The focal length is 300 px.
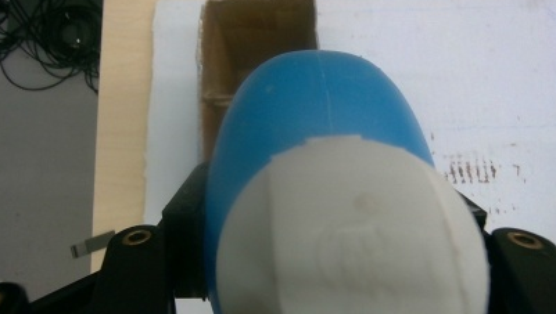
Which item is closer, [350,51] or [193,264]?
[193,264]

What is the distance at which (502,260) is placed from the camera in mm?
72

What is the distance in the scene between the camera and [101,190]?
0.438m

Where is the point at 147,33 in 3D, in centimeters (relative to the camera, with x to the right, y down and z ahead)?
(-19.9, -18.9, 45.9)

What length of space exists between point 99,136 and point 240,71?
9.20 inches

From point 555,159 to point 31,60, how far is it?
1576 mm

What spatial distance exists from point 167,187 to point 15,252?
106.7cm

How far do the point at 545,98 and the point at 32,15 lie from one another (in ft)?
5.221

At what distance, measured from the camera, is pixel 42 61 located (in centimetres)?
114.5

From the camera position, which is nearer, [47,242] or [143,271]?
[143,271]

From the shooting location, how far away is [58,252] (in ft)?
3.507

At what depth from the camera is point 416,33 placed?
0.436 metres

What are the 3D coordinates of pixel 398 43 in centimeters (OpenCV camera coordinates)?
(17.4, -16.4, 43.4)

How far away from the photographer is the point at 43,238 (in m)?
1.076

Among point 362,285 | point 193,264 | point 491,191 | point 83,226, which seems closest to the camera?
point 362,285

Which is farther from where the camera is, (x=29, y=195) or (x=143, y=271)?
(x=29, y=195)

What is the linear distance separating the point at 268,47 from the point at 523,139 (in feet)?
1.225

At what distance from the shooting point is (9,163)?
1114 millimetres

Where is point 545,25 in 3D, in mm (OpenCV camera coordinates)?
(386, -190, 434)

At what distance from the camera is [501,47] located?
43.1 cm

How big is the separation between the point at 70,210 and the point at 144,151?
2.875ft

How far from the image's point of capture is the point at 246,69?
1.398 ft

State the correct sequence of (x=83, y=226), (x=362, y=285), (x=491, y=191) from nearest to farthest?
(x=362, y=285), (x=491, y=191), (x=83, y=226)
